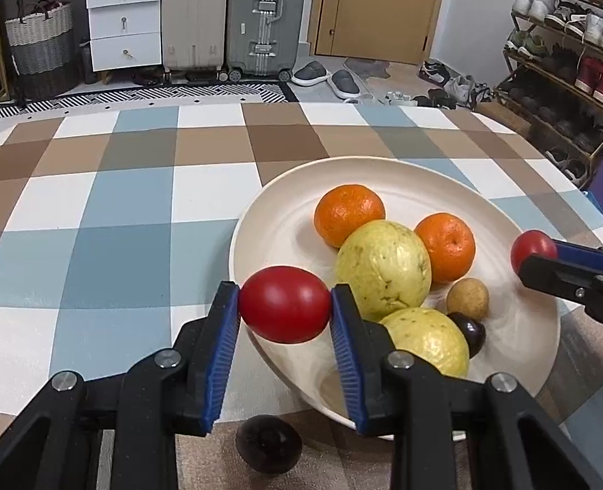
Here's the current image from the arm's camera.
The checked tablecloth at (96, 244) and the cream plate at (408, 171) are 254 mm apart.
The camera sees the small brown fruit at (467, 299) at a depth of 191 mm.
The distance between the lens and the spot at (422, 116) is 440 mm.
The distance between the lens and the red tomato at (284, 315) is 113 mm.
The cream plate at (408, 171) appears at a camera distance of 283 mm.
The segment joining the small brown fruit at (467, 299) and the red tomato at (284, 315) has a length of 131 mm.
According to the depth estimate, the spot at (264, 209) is 230 mm from the camera.
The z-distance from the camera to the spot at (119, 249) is 219 mm.
